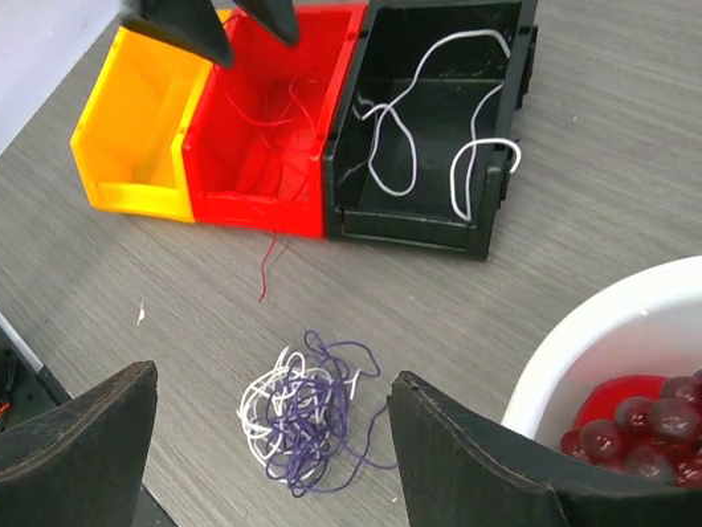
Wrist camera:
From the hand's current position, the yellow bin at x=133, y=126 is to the left.
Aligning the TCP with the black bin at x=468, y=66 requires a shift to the right.
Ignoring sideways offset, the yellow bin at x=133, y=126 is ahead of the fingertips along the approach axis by 15 inches.
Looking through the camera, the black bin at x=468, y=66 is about 16 inches away.
